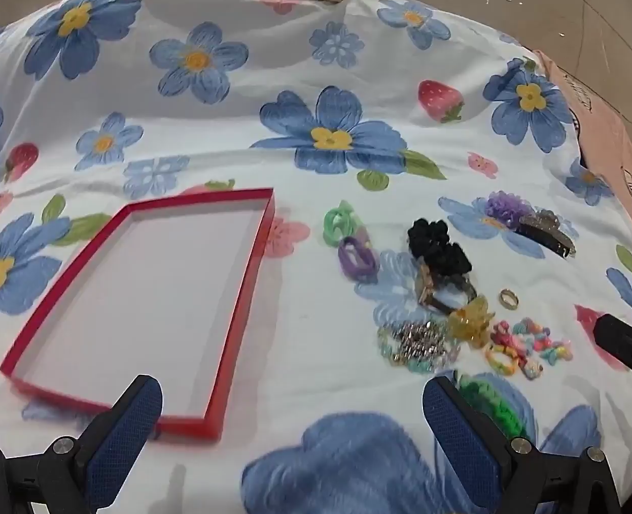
**Say which is more distant from the camera: pixel [402, 357] or pixel [257, 437].**
Pixel [402, 357].

**At what distance from the camera does pixel [348, 457] appear? Give it in inches. Round it.**
5 inches.

**Where along the depth axis is pixel [190, 401], counting from the camera? Give it in inches. Round it.**
7 inches.

**Quick sanity check: pixel [297, 102] more than 30 inches out from the camera? Reply YES or NO.**
NO.

**What is the distance between the camera and pixel [283, 399]? Give it in inches. Round it.**
7 inches.

**What's the depth to pixel [281, 299]? Give it in inches. Round it.**
11 inches.

**If I drew a straight line from pixel [257, 437] to pixel [402, 357], how long would it be? Give it in inches. Round it.**
5 inches.

